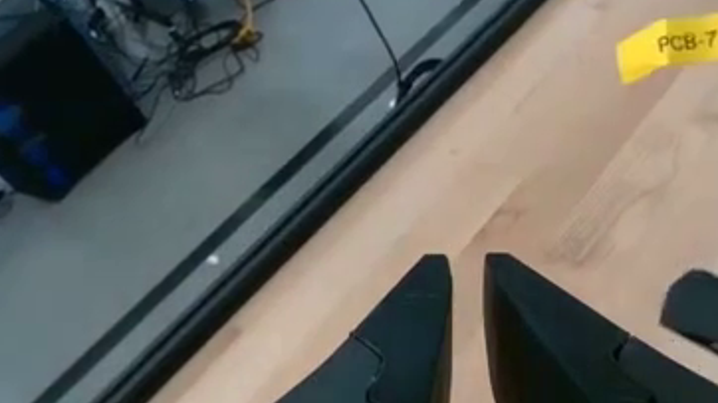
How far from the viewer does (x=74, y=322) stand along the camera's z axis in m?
1.912

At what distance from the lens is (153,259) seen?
197.2cm

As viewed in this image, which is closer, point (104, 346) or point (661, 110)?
point (661, 110)

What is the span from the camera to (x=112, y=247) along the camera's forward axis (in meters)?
2.090

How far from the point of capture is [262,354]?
435 mm

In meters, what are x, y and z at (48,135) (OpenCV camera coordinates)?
(-1.078, -0.231, 2.302)

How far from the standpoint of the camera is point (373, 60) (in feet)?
7.401

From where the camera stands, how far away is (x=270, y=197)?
6.417 ft

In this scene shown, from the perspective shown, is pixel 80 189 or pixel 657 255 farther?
pixel 80 189

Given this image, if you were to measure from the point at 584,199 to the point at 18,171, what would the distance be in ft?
7.464

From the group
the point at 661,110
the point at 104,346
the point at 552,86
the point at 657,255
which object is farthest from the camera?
the point at 104,346

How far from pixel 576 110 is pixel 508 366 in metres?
0.426

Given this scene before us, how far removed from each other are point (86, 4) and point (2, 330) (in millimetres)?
1360

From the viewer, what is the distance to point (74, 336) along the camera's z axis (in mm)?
1872

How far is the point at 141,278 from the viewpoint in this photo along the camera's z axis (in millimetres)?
1928

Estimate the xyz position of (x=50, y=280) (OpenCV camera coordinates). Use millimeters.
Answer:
(-964, 247, 2088)

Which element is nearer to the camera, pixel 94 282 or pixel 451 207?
pixel 451 207

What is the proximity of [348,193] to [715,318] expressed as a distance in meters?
0.344

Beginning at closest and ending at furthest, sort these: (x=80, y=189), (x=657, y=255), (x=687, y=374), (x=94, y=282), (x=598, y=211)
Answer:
(x=687, y=374)
(x=657, y=255)
(x=598, y=211)
(x=94, y=282)
(x=80, y=189)

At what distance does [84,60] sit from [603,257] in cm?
227.7

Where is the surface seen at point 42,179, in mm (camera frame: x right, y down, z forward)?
(-1114, -80, 2340)

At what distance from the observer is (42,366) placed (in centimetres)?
183.9

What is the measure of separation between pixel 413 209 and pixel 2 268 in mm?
2154
